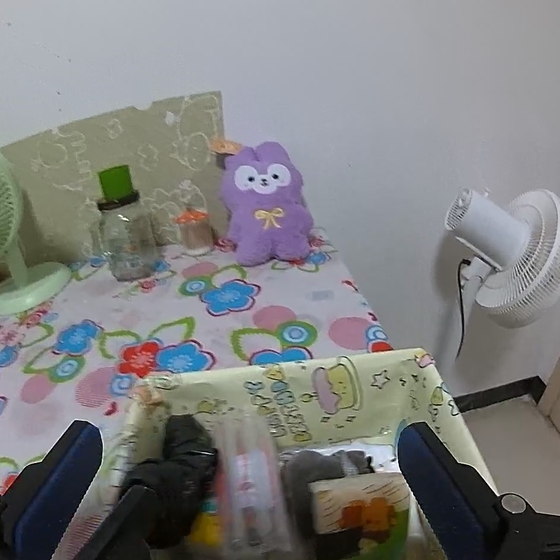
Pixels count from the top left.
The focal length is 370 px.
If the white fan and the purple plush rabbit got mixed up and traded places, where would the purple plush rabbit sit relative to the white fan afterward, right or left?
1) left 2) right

2)

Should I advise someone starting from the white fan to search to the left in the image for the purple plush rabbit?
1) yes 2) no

1)

